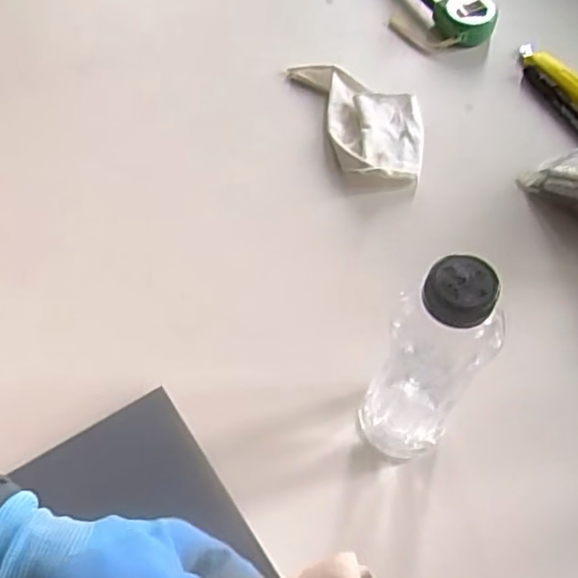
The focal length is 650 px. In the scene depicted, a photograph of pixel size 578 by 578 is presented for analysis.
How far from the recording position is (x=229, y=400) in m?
0.57

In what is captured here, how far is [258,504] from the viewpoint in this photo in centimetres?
52.1

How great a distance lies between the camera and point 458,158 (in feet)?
2.39

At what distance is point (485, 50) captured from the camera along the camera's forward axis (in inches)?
32.34

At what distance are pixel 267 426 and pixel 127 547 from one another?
27.3 centimetres

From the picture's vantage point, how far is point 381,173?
2.222ft

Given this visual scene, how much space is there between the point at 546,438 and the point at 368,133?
1.200ft

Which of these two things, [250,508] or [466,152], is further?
[466,152]

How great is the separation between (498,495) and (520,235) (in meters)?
0.28

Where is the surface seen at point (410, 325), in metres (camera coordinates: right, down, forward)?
(0.088, 0.027, 0.482)

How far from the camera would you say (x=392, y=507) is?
52.6cm

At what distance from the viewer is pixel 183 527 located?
32.8 centimetres

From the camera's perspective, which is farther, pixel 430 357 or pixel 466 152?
pixel 466 152

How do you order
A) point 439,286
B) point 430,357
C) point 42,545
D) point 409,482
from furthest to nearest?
point 409,482 → point 430,357 → point 439,286 → point 42,545

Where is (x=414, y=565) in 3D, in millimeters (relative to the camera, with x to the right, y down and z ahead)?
(96, 212, 506)

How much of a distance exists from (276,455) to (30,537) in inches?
10.82

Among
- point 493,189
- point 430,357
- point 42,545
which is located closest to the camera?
point 42,545

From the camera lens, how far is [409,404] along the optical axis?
0.50 metres

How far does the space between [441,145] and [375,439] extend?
0.36m

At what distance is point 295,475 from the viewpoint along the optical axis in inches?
21.04

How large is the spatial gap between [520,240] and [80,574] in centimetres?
54.6

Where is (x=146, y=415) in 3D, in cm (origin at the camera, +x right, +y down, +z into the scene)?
(-12.0, 10.6, 53.8)

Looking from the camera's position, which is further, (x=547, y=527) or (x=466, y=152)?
(x=466, y=152)
